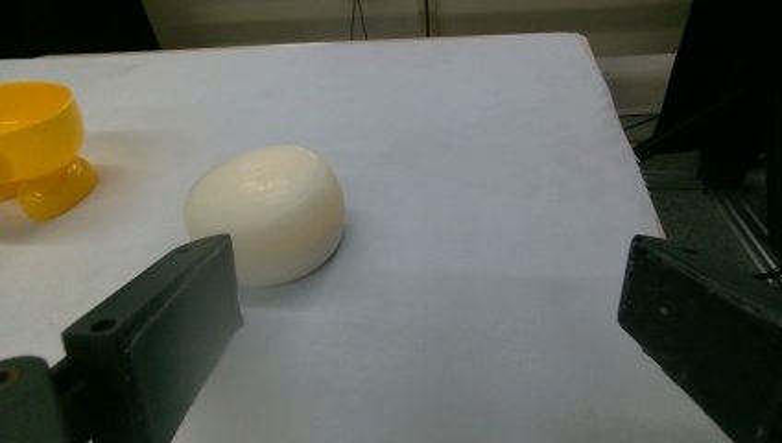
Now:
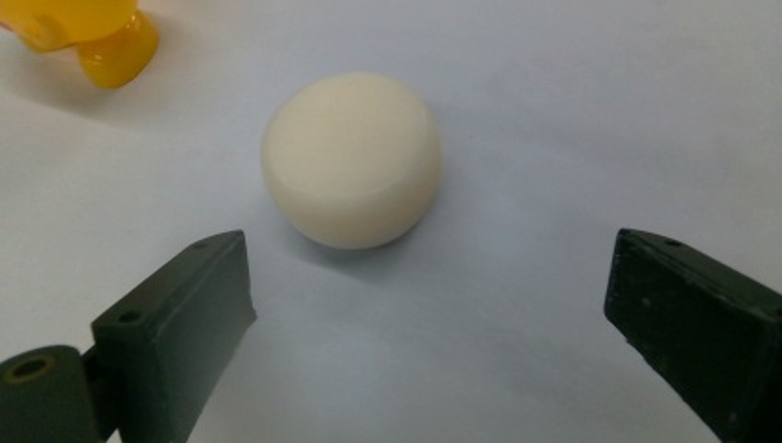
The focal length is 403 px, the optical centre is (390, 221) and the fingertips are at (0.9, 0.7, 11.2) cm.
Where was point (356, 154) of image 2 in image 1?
[266, 187]
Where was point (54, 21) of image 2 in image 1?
[3, 158]
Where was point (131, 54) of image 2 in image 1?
[70, 190]
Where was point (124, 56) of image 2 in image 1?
[63, 192]
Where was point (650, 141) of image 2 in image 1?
[514, 172]
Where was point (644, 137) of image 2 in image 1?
[510, 171]
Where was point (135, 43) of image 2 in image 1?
[75, 181]
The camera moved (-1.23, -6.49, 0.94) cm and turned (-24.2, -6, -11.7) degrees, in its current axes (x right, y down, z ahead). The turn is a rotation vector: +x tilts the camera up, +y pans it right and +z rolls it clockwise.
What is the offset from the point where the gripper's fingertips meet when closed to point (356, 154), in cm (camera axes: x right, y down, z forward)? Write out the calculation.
In image 1: (266, 187)
Lens distortion: small
Corrected for the turn = (266, 187) rotated by (24.2, 6, 11.7) degrees = (326, -23)
Parallax in y = -23 − 154 = -177 px
Pixels from centre = -23 − 221 = -244 px
Depth = (focal length × move down − pixels from centre × move ahead) / parallax = (403 × (-6.49) − (-244) × 0.94) / (-177) = (-2615.47 − (-229.36)) / (-177) = -2386.11 / (-177) = 13.5 cm
Right of the camera = (x − centre x) × depth / focal length = (356 − 390) × 13.5 / 403 = -1.1 cm
Down from the camera = (y − centre y) × depth / focal length = (154 − 221) × 13.5 / 403 = -2.2 cm
From the fingertips = (right, down, depth) − fingertips = (-1.1, -2.2, 13.5) − (0.9, 0.7, 11.2) = (-2.0, -2.9, 2.3) cm
Would closing now pinch that exact spot? no
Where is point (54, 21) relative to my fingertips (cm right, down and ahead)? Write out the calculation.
In image 1: (3, 158)
Lens distortion: small
Corrected for the turn = (3, 158) rotated by (24.2, 6, 11.7) degrees = (47, -113)
Parallax in y = -113 − 21 = -134 px
Pixels from centre = -113 − 221 = -334 px
Depth = (focal length × move down − pixels from centre × move ahead) / parallax = (403 × (-6.49) − (-334) × 0.94) / (-134) = (-2615.47 − (-313.96)) / (-134) = -2301.51 / (-134) = 17.2 cm
Right of the camera ≈ -14.5 cm
Down from the camera ≈ -8.6 cm
From the fingertips = (right, down, depth) − fingertips = (-14.5, -8.6, 17.2) − (0.9, 0.7, 11.2) = (-15.4, -9.3, 6.0) cm
Would closing now pinch that exact spot? no
